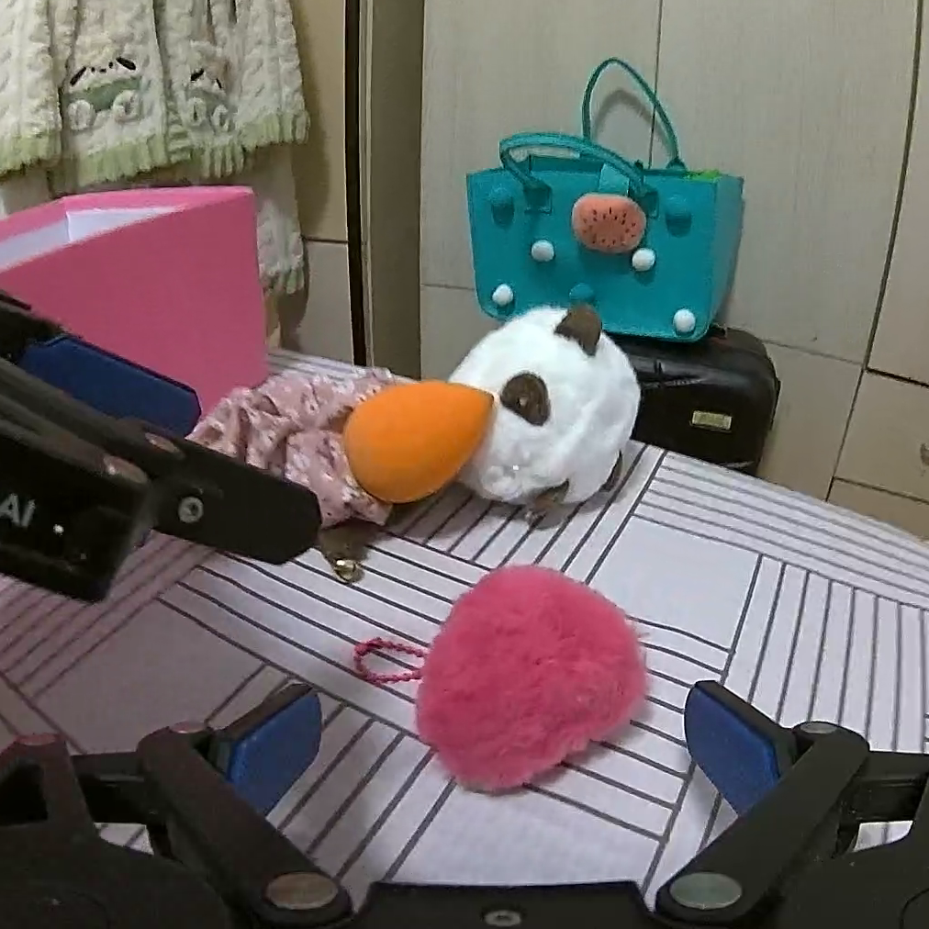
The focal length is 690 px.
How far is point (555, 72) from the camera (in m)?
0.796
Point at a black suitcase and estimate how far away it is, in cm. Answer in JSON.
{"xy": [708, 398], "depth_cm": 77.2}
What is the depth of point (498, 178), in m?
0.733
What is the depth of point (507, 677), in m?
0.157
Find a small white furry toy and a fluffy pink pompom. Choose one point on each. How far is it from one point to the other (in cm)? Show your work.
Small white furry toy: at (565, 390), depth ≈ 23.7 cm
Fluffy pink pompom: at (535, 667), depth ≈ 15.7 cm
Offset across the image ≈ 8.3 cm
Depth offset = 23.7 − 15.7 = 8.0 cm
Total distance = √(offset across the image² + depth offset²) = √(8.3² + 8.0²) = 11.5 cm
